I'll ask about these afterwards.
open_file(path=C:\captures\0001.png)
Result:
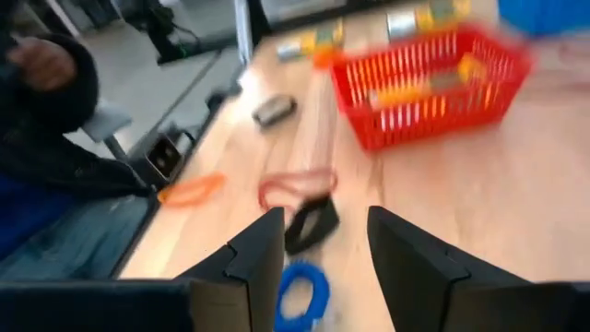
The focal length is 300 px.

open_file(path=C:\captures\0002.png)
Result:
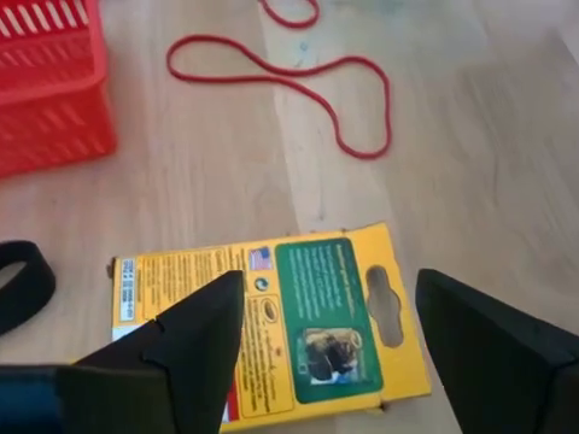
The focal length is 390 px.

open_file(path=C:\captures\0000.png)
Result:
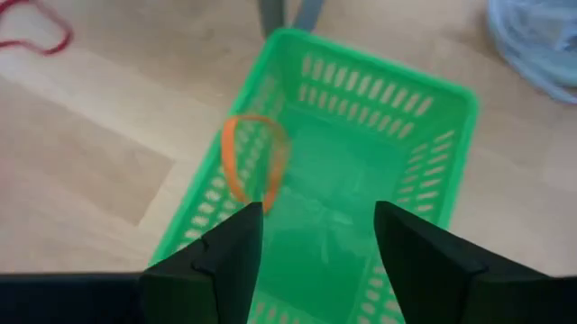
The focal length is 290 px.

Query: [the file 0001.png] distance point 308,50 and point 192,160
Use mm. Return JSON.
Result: {"result_mm": 283}
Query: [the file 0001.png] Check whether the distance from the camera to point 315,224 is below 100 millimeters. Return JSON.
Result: {"result": false}
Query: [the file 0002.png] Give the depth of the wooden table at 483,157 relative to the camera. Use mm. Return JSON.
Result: {"result_mm": 211}
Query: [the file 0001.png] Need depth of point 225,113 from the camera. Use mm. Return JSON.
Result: {"result_mm": 441}
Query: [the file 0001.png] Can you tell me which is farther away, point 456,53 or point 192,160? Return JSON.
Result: {"result": "point 192,160"}
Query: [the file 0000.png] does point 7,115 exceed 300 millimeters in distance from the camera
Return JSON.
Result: {"result": false}
